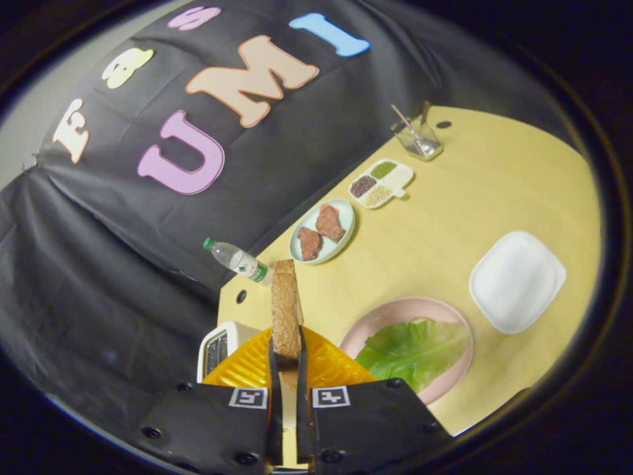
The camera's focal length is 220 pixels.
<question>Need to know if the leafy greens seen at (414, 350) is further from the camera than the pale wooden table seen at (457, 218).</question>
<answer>no</answer>
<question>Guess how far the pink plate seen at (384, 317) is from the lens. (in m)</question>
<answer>Its depth is about 0.301 m.</answer>
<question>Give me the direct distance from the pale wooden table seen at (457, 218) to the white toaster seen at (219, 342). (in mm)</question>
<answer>Looks like 468 mm.</answer>
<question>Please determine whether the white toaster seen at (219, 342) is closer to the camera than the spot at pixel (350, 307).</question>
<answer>yes</answer>
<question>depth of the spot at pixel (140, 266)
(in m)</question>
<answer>Close to 0.670 m.</answer>
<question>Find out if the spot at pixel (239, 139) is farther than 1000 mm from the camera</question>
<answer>no</answer>
